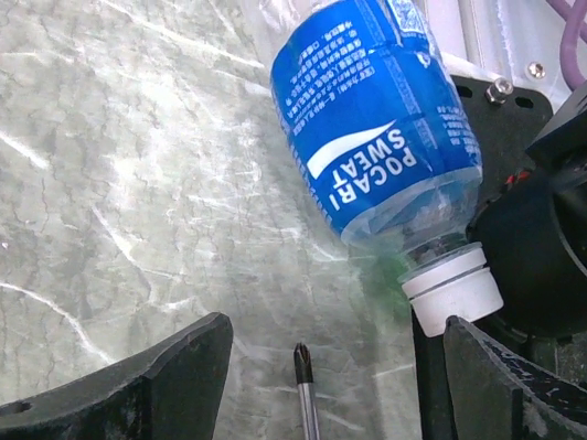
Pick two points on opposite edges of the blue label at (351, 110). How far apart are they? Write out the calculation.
True span ≈ 5.9 cm
Endpoints: (288, 140), (443, 69)
Apparent span = √((443 - 288)² + (140 - 69)²) = 170 px
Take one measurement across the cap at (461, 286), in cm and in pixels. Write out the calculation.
True span ≈ 2.9 cm
Endpoints: (414, 310), (490, 273)
Apparent span = √((490 - 414)² + (310 - 273)²) = 85 px
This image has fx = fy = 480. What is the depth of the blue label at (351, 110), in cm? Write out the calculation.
Depth = focal length · true span / apparent span = 480 · 5.9 / 170 = 16.7 cm
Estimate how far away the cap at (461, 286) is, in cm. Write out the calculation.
Depth = focal length · true span / apparent span = 480 · 2.9 / 85 = 16.4 cm
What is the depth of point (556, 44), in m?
0.273
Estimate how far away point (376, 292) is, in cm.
19.4
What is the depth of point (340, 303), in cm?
18.7
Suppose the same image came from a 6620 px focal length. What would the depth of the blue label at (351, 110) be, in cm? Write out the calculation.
Depth = focal length · true span / apparent span = 6620 · 5.9 / 170 = 229.8 cm
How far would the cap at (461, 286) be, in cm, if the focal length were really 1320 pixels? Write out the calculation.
Depth = focal length · true span / apparent span = 1320 · 2.9 / 85 = 45.0 cm
